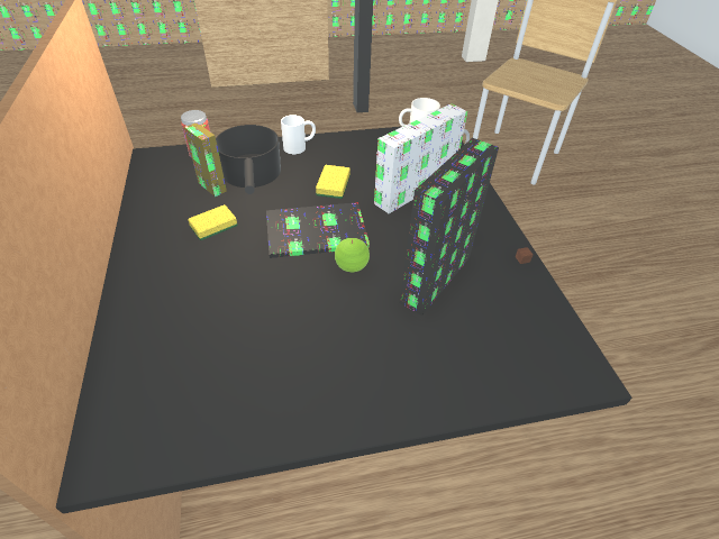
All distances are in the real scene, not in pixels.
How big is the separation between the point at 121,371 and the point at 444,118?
921 mm

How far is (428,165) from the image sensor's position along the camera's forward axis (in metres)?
1.250

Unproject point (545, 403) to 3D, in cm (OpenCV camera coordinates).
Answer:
(33.9, 24.5, 87.9)

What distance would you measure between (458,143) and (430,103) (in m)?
0.281

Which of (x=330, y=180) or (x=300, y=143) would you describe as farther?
(x=300, y=143)

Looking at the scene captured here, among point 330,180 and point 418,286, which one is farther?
point 330,180

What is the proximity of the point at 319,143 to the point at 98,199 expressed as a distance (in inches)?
25.52

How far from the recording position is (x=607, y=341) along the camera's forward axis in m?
1.911

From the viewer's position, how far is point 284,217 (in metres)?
1.207

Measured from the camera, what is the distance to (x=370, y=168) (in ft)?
4.546

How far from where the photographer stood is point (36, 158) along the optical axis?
0.820 m

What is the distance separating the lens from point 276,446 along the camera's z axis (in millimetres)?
811

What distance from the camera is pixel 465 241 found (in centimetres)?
103.9

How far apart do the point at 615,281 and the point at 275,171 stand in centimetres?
162.5

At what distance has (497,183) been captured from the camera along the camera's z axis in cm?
263.7

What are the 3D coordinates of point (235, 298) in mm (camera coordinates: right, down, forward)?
(-266, 61, 1035)
